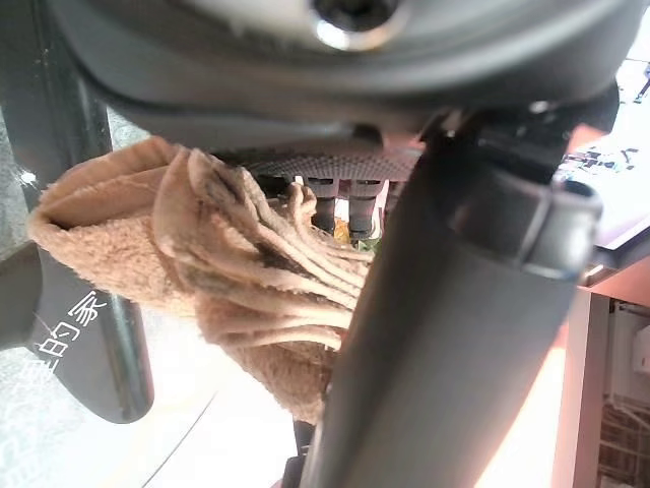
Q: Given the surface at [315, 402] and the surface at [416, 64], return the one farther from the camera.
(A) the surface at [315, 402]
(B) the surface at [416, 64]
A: (A) the surface at [315, 402]
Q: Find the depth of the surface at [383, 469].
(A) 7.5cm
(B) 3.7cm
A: (A) 7.5cm
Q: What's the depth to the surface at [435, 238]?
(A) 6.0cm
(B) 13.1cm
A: (A) 6.0cm
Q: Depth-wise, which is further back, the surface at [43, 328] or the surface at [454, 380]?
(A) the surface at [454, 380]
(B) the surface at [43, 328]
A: (B) the surface at [43, 328]
